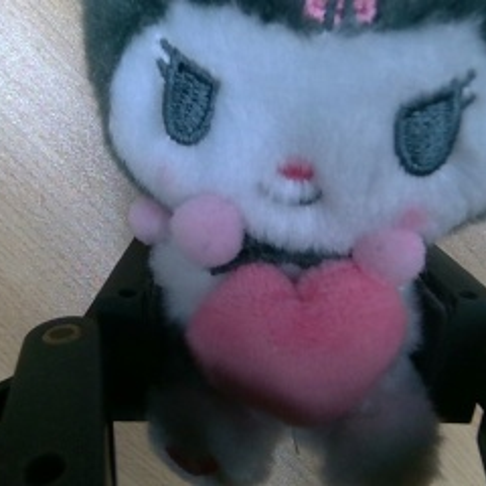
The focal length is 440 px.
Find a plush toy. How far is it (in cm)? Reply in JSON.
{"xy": [329, 126], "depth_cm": 5.6}
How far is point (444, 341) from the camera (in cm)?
7.2
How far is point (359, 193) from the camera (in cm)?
6.0
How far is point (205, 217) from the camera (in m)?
0.063
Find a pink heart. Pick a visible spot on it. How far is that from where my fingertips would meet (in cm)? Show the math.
Where the fingertips would meet: at (275, 268), depth ≈ 11.2 cm
Pink heart: at (296, 343), depth ≈ 6.4 cm
Forward = object depth − fingertip depth = 6.4 − 11.2 = -4.8 cm
Right of the fingertips ≈ -0.1 cm
Down from the fingertips ≈ 0.8 cm
Total distance = √(forward² + right² + down²) = √((-4.8)² + (-0.1)² + 0.8²) = 4.9 cm
